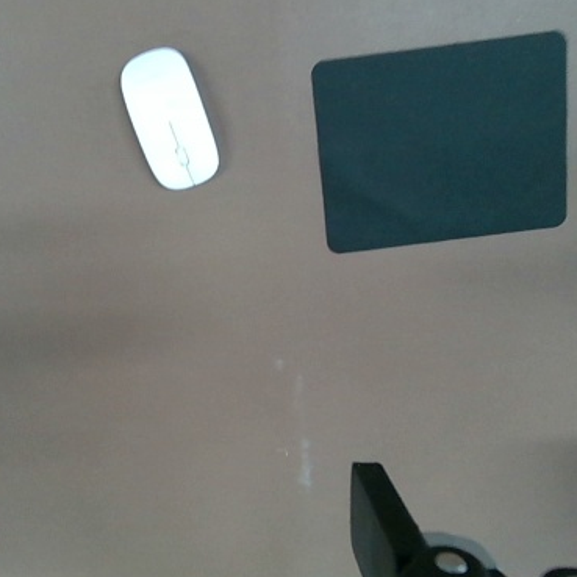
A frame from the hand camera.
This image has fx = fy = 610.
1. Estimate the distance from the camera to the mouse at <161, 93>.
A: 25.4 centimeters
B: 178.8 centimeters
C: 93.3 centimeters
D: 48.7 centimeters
D
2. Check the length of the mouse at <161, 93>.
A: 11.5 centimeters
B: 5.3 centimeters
A
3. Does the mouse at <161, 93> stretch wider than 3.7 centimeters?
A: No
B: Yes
B
